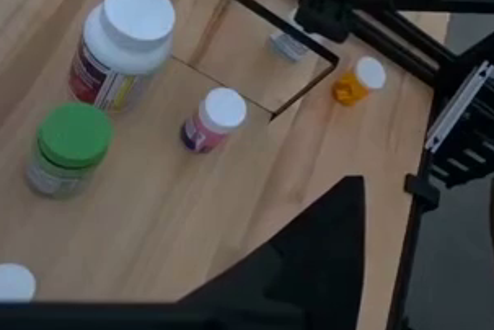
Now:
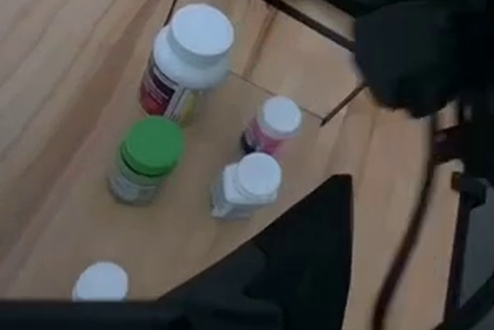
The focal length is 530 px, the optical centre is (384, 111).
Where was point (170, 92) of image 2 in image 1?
[101, 76]
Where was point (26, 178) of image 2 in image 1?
out of view
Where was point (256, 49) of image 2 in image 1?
[207, 34]
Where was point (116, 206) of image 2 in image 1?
[31, 201]
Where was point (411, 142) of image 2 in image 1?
[367, 142]
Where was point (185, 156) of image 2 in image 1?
[117, 145]
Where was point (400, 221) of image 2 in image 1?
hidden
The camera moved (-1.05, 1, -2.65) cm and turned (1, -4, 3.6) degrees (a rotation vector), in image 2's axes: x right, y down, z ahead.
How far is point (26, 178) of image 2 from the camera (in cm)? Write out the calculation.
In image 1: out of view, so can't triangulate
Depth by eye ~ 48.1 cm
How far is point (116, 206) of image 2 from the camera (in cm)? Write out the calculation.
In image 1: (31, 201)
Lens distortion: too large to triangulate
Depth by eye ~ 47.0 cm
